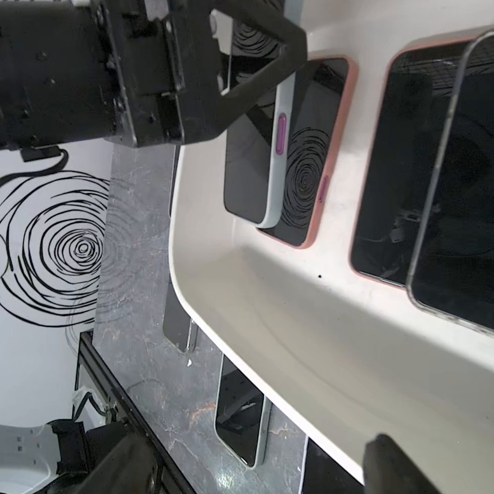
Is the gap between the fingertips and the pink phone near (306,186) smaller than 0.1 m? no
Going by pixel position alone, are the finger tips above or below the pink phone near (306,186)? below
